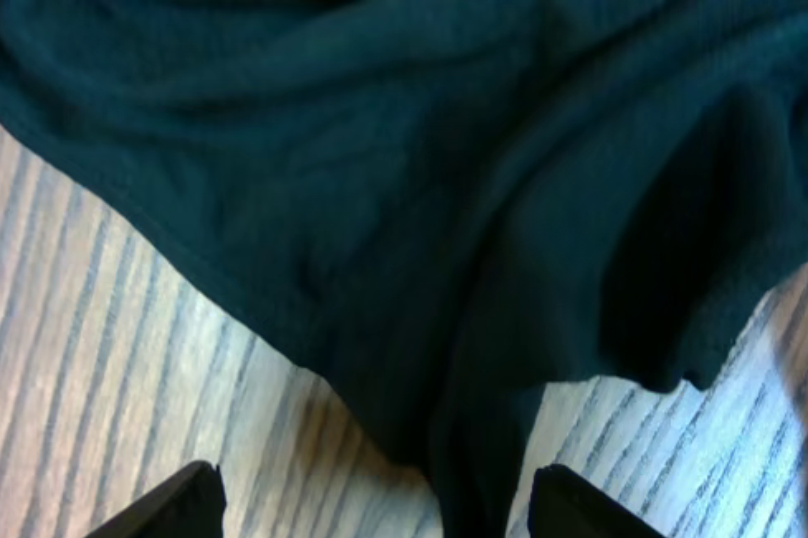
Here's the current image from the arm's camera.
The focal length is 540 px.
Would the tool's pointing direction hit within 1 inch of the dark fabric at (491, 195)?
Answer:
No.
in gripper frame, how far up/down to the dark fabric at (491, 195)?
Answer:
You'd move 0.042 meters up.
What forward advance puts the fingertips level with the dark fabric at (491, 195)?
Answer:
I'd say 0.045 meters.
